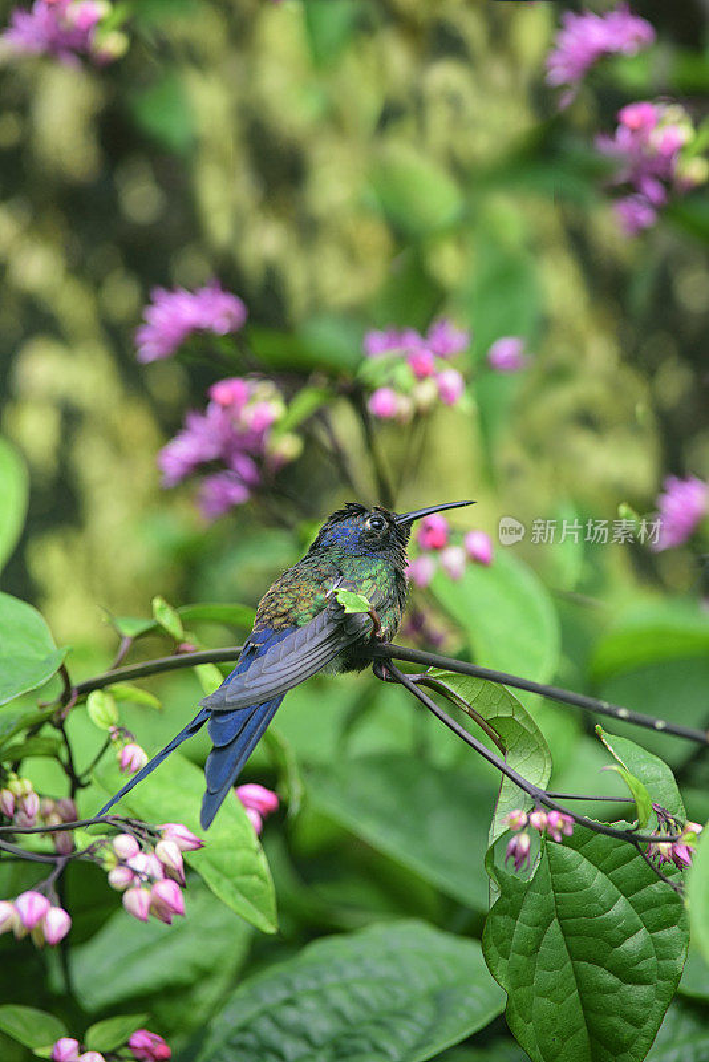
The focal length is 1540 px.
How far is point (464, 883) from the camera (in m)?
0.569
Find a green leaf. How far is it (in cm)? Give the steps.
Position in the image: (422, 819)
Endpoints: (319, 767), (483, 855)
Size in pixels = √((483 - 319)² + (855 - 767)²) = 186 px
Physical size ≈ 7.5 cm
Distance from the camera = focal length × physical size / size in pixels = 1540 × 7.5 / 186 = 62.1 cm
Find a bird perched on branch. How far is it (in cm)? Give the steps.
Position in the image: (303, 635)
Endpoints: (104, 813), (449, 502)
Size in pixels = √((449 - 104)² + (813 - 502)²) = 464 px
Physical size ≈ 11.8 cm
Distance from the camera = focal length × physical size / size in pixels = 1540 × 11.8 / 464 = 39.2 cm
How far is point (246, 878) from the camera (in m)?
0.430
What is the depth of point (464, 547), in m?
0.572
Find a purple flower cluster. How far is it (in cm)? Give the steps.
Position in the image: (231, 444)
Endpoints: (171, 486), (278, 389)
Size in pixels = √((278 - 171)² + (486 - 389)²) = 144 px
Physical size ≈ 6.0 cm
Distance from the camera = focal length × physical size / size in pixels = 1540 × 6.0 / 144 = 64.2 cm
